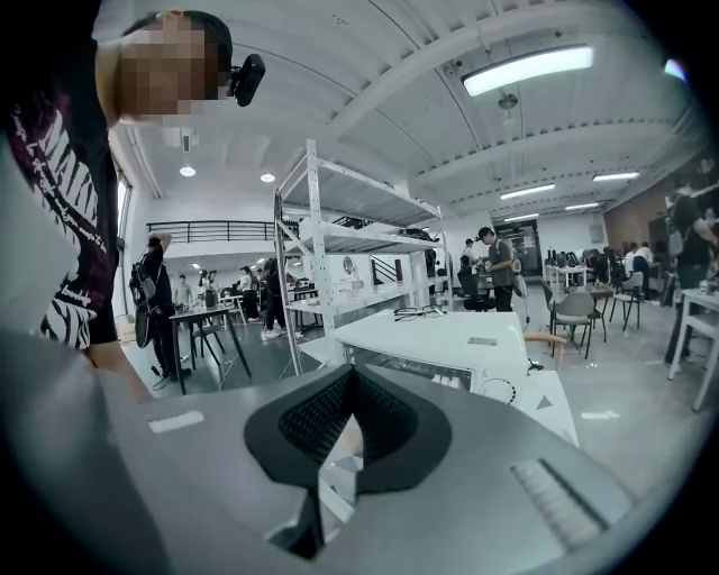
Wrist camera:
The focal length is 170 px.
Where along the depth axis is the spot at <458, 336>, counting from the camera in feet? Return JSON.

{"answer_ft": 1.0}

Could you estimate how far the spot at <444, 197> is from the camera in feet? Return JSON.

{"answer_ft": 12.4}

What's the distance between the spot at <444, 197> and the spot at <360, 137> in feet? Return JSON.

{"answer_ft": 9.7}

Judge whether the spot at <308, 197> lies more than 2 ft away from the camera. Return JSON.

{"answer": true}

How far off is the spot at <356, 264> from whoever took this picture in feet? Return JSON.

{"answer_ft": 16.0}

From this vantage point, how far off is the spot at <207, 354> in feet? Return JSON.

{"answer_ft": 6.2}

